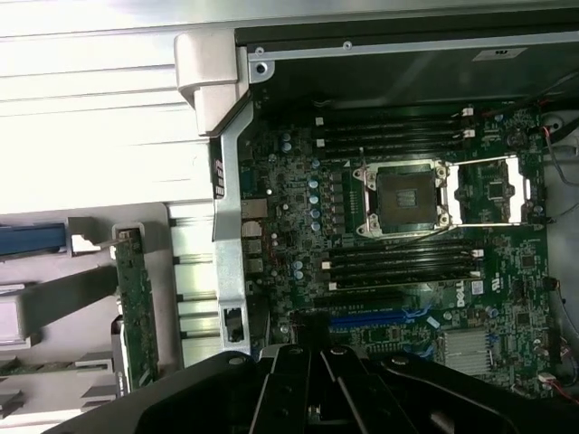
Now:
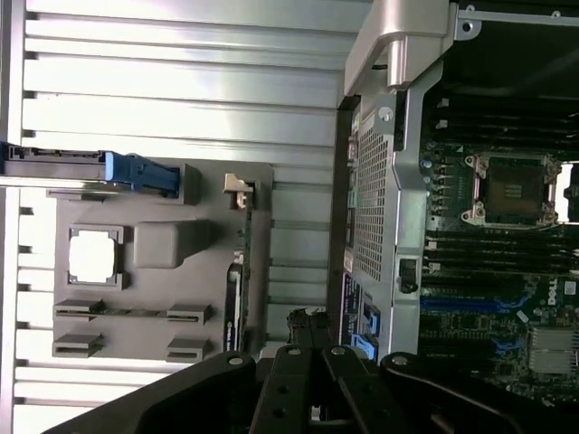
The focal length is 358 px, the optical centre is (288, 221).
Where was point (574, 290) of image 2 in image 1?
[481, 289]
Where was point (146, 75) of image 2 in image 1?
[30, 130]
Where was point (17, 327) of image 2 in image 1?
out of view
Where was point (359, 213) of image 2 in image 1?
hidden
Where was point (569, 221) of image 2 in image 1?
[463, 223]
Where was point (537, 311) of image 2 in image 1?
[447, 315]
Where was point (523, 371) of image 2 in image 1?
hidden
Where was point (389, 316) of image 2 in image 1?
hidden
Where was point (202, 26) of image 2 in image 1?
[78, 75]
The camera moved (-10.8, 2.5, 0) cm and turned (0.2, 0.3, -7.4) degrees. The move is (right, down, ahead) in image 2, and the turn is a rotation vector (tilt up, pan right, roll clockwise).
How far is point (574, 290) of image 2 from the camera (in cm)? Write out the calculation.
Match in image 1: (481, 289)
Lens distortion: small
Corrected for the turn = (481, 289) rotated by (-0.2, -0.3, 7.4) degrees = (468, 314)
Shift in x = 468 - 574 = -106 px
Pixels from centre = 468 - 288 = 180 px
Depth = (focal length * move right - pixels from centre * move ahead) / shift = (358 * (-10.8) - 180 * 0) / (-106) = (-3866.4 - 0) / (-106) = -3866.4 / (-106) = 36.5 cm
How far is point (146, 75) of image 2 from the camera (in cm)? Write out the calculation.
Match in image 1: (30, 130)
Lens distortion: small
Corrected for the turn = (30, 130) rotated by (-0.2, -0.3, 7.4) degrees = (41, 98)
Shift in x = 41 - 146 = -105 px
Pixels from centre = 41 - 288 = -247 px
Depth = (focal length * move right - pixels from centre * move ahead) / shift = (358 * (-10.8) - (-247) * 0) / (-105) = (-3866.4 - 0) / (-105) = -3866.4 / (-105) = 36.8 cm
